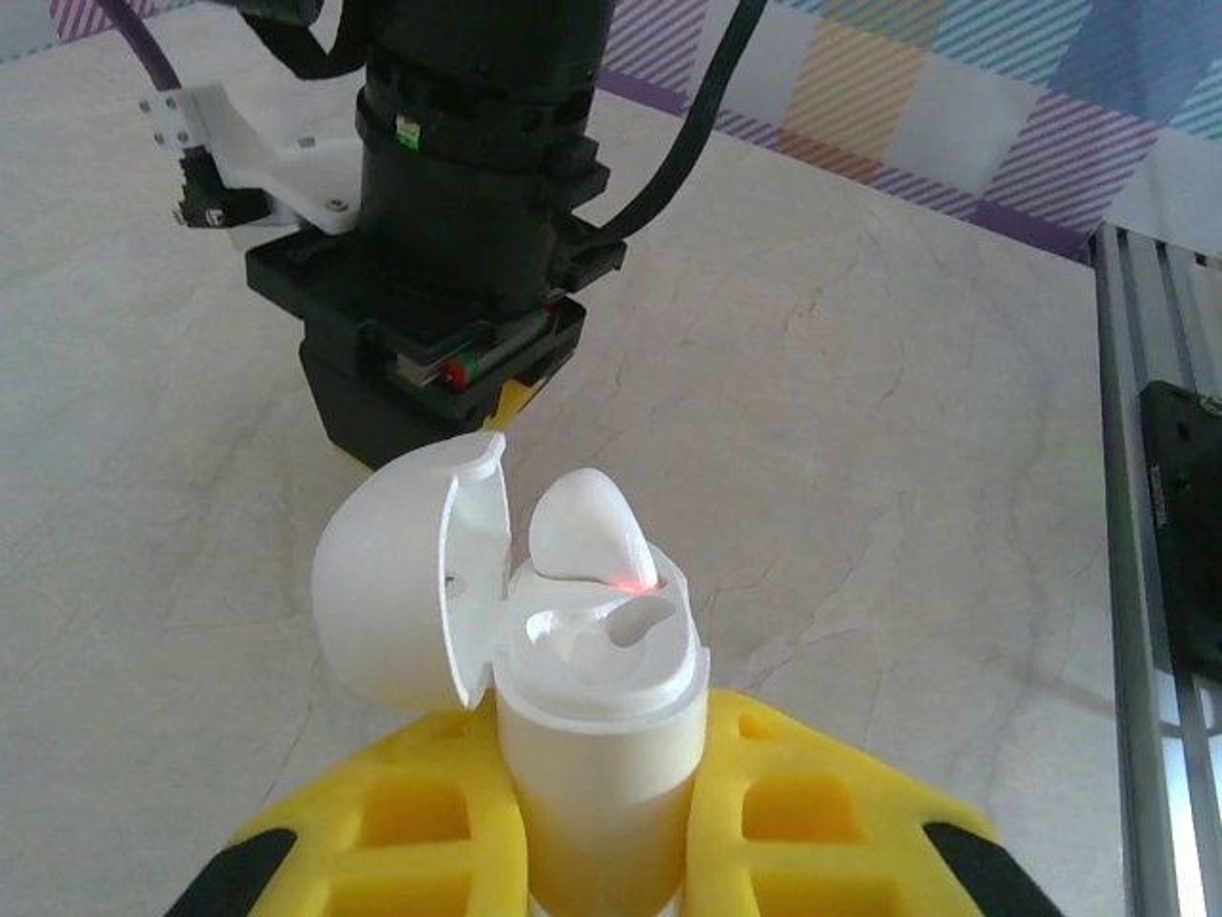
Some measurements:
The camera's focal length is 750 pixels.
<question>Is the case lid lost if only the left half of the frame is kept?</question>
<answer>No</answer>
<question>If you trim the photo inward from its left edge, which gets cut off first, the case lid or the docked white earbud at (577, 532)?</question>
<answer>The case lid</answer>
